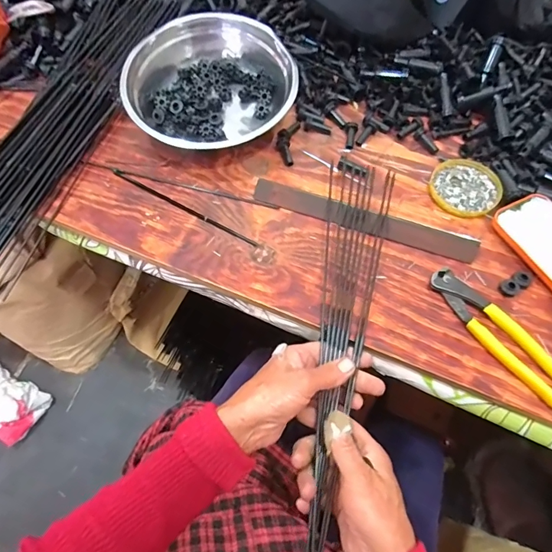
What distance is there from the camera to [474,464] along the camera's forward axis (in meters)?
1.036

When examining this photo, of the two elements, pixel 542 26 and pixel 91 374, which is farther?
pixel 91 374

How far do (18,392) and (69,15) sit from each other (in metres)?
0.896

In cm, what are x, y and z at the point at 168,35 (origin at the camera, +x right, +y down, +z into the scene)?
(-14.0, -31.4, 52.5)

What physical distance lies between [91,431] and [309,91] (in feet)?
3.433

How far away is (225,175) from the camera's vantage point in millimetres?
531

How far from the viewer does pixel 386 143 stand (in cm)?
55.6

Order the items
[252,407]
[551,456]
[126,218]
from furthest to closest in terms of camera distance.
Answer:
[551,456]
[126,218]
[252,407]

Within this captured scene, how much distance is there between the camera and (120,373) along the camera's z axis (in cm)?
114.1

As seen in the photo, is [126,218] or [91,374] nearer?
[126,218]

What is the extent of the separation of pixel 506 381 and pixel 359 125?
369 mm

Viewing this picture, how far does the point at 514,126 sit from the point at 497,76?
3.04 inches

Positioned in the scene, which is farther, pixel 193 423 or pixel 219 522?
pixel 219 522

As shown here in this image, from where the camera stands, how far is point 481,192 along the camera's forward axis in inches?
20.05

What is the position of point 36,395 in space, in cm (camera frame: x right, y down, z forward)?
(-64.0, 31.8, 106.5)

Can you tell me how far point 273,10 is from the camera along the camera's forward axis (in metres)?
0.669

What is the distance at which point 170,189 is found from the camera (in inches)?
20.37

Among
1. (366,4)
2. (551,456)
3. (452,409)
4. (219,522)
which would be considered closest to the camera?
(219,522)

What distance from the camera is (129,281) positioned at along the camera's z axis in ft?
3.428

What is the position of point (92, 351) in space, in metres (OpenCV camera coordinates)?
(-0.525, 0.216, 1.148)

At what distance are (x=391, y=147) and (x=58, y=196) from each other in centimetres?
44.1

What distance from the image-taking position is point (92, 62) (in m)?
0.588

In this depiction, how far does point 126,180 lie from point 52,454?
0.925 m
